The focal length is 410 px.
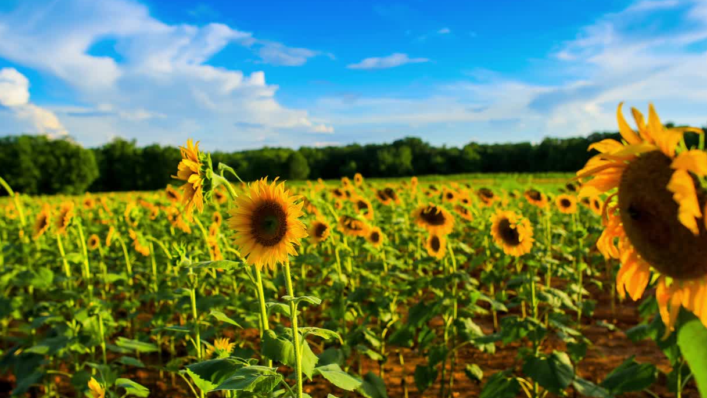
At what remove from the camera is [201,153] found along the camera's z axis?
72.8 inches

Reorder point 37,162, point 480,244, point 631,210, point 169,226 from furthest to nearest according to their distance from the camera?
point 37,162
point 169,226
point 480,244
point 631,210

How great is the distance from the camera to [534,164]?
62.4 meters

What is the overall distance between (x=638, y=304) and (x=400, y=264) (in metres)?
4.30

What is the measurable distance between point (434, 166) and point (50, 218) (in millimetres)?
60254

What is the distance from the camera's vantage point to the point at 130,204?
523 centimetres

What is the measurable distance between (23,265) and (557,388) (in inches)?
255

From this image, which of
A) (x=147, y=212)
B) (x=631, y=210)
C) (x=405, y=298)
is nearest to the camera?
(x=631, y=210)

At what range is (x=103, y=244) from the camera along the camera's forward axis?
5985 mm

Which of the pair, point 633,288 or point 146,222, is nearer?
point 633,288

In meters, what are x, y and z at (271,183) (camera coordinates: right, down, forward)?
(-0.39, -0.07, 1.93)

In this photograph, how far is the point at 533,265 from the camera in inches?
132

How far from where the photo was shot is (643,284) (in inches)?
48.5

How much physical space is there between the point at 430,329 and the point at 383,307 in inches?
18.6

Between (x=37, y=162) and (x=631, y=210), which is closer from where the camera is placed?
(x=631, y=210)

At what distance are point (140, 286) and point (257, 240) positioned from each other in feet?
18.7

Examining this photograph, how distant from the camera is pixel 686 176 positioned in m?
0.89

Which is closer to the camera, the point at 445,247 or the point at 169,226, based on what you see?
the point at 445,247

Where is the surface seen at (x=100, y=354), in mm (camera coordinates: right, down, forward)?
(-2886, 1778, 4678)

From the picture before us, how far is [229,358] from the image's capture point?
5.98 feet

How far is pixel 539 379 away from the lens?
274 centimetres

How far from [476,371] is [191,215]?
9.48 feet

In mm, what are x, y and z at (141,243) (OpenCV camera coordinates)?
(-2075, 438, 4015)
